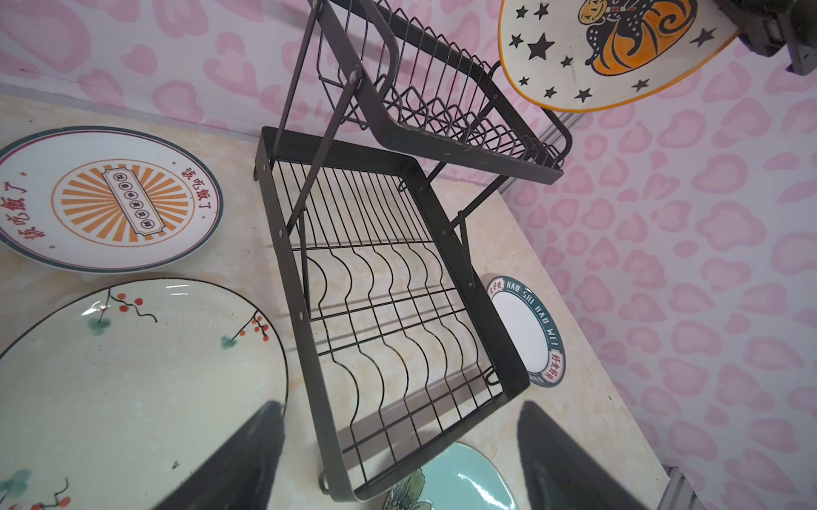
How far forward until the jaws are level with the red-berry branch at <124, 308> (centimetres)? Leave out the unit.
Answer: 14.9
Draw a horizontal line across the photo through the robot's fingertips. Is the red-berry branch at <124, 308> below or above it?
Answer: above
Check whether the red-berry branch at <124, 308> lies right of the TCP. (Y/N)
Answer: N
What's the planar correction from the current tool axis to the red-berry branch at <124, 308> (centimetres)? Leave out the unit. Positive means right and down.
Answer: -24.1, 6.6
